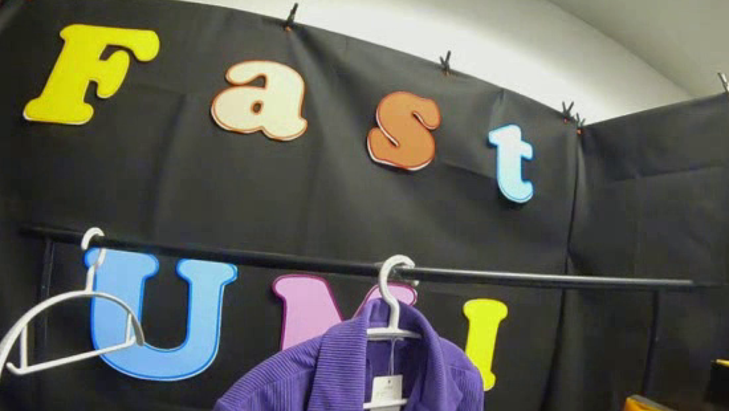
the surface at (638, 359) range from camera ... 0.962 m
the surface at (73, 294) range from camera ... 0.421 m
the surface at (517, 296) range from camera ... 1.133 m
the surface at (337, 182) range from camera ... 1.016 m
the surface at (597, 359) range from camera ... 1.072 m
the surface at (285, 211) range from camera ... 0.949 m
